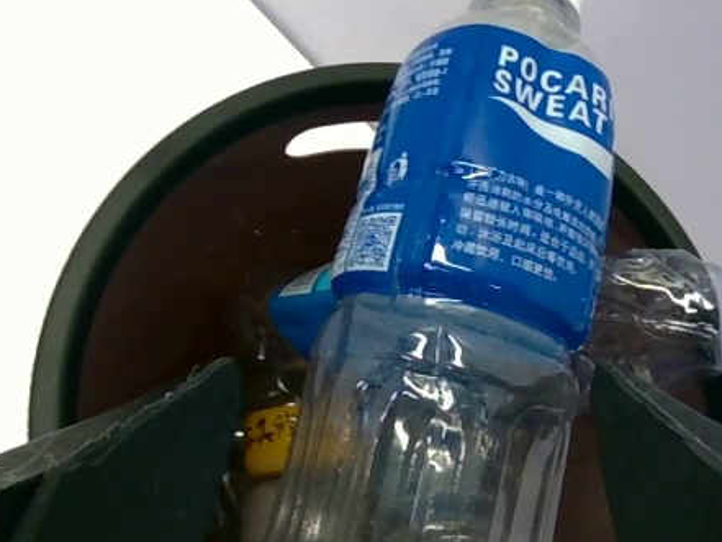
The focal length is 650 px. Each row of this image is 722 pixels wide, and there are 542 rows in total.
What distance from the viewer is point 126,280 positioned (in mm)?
175

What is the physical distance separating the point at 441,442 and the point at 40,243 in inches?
13.68

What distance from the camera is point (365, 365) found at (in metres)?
0.136

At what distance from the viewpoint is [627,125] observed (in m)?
0.307

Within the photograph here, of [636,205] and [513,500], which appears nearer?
[513,500]

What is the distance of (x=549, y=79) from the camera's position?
0.149 metres

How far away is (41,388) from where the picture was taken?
151 millimetres

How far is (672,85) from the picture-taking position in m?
0.276

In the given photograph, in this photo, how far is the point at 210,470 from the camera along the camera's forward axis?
0.444 ft

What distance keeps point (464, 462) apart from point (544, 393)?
0.078ft

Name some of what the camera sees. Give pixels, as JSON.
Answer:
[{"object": "clear plastic bottle", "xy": [472, 233]}]

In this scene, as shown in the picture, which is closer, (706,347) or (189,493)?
(189,493)

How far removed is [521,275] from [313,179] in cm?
10.6

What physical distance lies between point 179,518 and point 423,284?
6.4cm

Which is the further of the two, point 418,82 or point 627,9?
point 627,9

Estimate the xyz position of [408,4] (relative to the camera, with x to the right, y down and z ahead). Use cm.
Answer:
(2.8, -15.4, 37.4)

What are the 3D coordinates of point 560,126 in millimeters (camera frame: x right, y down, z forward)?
(46, -33, 145)

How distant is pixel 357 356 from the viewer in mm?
138
